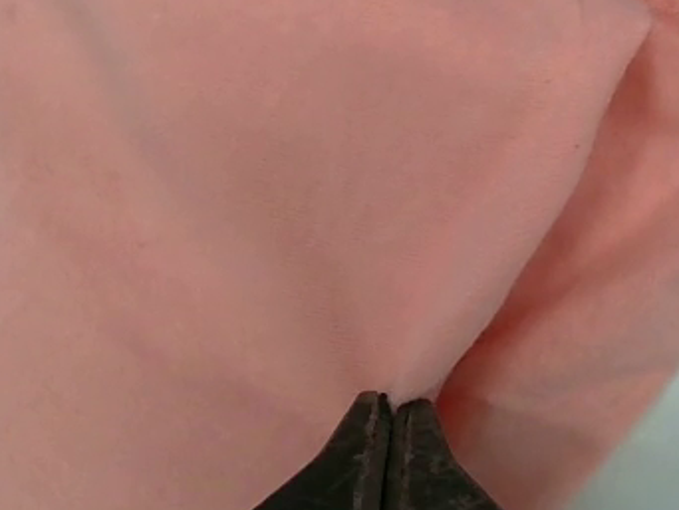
distance camera to the spot at pixel <50, 199> (cm): 20
closest to lens, the spot at pixel <632, 302> or the spot at pixel <18, 431>: spot at pixel <632, 302>
range to the spot at pixel <130, 501> (cm): 18
camera depth of the spot at pixel <272, 256> (cm): 17
